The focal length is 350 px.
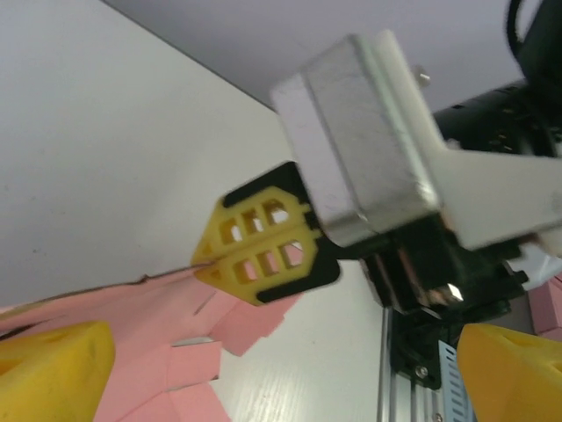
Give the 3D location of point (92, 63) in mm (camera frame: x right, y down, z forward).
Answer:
(-243, -192, 446)

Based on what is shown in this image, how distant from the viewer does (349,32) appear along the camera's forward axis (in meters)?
0.56

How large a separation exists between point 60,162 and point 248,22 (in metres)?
0.39

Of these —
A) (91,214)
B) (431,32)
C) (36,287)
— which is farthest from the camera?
(431,32)

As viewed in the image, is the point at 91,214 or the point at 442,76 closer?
the point at 91,214

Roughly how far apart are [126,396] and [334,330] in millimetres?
227

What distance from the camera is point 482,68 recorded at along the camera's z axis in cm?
58.5

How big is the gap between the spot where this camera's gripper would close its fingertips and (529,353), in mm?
55

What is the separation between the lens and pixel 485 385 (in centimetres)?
8.0

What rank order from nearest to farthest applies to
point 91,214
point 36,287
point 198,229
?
point 36,287 < point 91,214 < point 198,229

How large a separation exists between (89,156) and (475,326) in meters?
0.39

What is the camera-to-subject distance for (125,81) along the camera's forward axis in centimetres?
45.6

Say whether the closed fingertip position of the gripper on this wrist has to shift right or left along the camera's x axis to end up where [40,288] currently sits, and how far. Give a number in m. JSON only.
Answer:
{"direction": "left", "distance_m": 0.198}

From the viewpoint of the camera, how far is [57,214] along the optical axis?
1.055ft

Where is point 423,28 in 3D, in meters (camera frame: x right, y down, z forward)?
(0.233, -0.292, 0.547)

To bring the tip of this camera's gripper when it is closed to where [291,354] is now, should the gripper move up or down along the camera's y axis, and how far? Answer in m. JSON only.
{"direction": "down", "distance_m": 0.114}

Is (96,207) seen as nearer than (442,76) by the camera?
Yes

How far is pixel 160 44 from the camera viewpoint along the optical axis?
53.5 centimetres

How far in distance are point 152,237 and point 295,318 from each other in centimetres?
17.7

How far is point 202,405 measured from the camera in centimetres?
29.0

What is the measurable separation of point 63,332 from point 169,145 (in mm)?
376

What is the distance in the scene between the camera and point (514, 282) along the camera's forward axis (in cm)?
31.3

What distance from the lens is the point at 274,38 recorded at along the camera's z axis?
58.6 centimetres

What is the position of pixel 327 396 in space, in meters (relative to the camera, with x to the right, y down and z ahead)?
(0.050, 0.189, 0.349)

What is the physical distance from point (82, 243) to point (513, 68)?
2.273 ft

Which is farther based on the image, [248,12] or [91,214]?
[248,12]

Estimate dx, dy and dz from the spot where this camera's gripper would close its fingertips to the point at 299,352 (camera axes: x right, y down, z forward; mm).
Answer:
(21, 114, 268)
